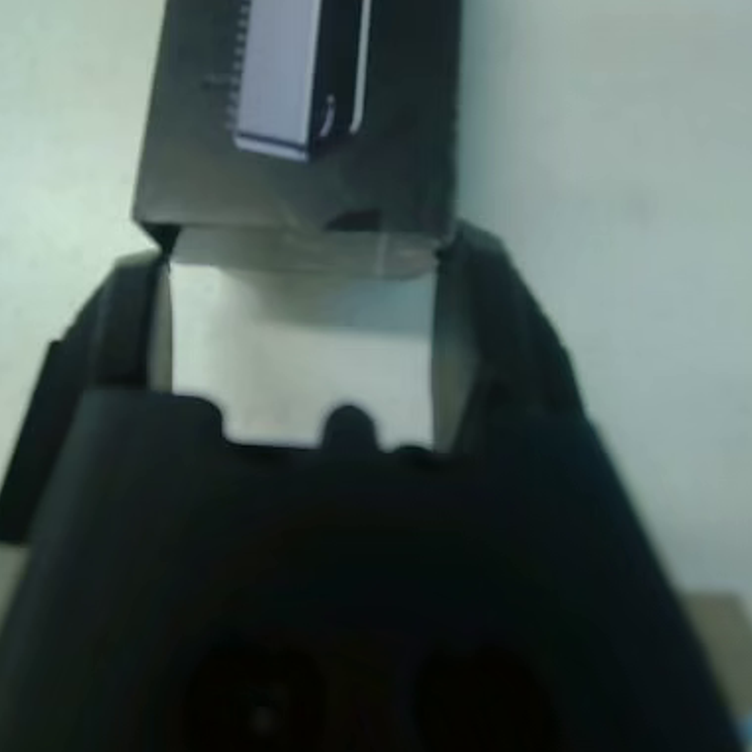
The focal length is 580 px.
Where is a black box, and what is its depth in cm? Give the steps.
Location: (299, 145)
Opposite edges: (161, 40), (458, 48)
Size in the image = √((458 - 161)² + (48 - 40)²) = 297 px
True size ≈ 5.3 cm
Distance from the camera = focal length · true size / size in the image = 580 · 5.3 / 297 = 10.4 cm
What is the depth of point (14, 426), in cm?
14.1
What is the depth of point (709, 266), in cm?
14.0
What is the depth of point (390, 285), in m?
0.14
